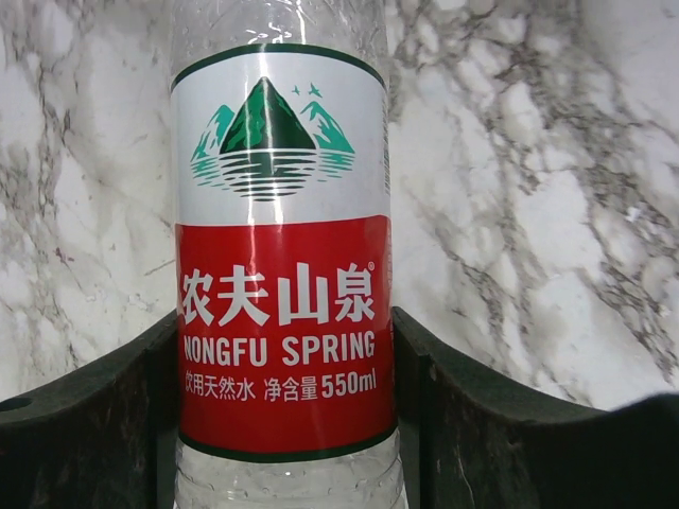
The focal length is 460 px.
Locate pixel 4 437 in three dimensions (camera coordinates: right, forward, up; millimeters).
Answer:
(-40, 51, -22)

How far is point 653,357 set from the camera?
0.834 ft

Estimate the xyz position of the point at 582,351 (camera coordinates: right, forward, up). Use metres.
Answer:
(0.131, 0.256, -0.053)

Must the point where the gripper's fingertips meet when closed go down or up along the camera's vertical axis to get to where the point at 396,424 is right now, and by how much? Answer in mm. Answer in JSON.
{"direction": "down", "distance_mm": 23}

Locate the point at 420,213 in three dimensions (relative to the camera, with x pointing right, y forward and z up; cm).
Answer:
(4.7, 27.1, 2.4)

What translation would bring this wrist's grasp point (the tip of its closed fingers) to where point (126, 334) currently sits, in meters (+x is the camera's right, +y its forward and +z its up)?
(-0.109, 0.115, -0.028)

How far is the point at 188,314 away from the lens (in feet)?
0.346

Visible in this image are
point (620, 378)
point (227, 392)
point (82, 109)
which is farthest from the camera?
point (82, 109)

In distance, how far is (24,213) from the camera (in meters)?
0.278

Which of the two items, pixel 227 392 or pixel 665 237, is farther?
pixel 665 237

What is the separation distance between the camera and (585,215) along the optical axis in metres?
0.268

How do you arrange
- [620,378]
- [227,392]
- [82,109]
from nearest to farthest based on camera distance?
[227,392], [620,378], [82,109]

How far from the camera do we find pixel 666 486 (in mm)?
38

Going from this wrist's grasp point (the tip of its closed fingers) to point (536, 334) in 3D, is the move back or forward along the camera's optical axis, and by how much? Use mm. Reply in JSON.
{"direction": "forward", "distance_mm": 109}

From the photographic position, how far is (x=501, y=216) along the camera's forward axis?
0.269 meters

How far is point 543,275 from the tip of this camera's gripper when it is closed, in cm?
17.3

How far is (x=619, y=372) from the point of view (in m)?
0.253

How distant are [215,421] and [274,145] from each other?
6.1 centimetres

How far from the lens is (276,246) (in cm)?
9.8

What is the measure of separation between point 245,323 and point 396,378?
0.051 metres

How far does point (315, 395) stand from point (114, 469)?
1.59 inches

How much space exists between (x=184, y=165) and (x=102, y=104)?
0.228 m

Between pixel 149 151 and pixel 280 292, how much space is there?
0.741 ft

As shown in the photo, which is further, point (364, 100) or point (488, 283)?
point (488, 283)

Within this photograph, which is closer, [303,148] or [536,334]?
[303,148]

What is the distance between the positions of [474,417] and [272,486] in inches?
1.94

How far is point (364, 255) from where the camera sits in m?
0.106
